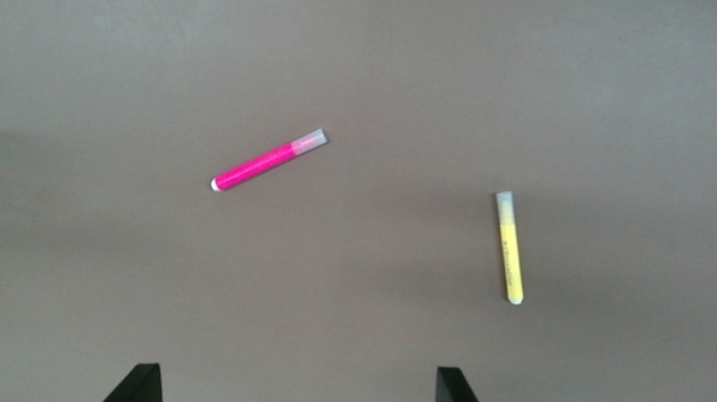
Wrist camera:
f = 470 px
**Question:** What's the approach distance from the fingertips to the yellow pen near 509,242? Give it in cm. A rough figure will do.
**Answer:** about 35 centimeters

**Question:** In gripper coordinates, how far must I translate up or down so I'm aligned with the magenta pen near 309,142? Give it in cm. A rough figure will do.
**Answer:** 9 centimeters up

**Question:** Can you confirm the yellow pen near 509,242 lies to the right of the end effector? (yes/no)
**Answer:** yes

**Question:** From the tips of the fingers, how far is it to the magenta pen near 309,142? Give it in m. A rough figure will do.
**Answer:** about 0.35 meters

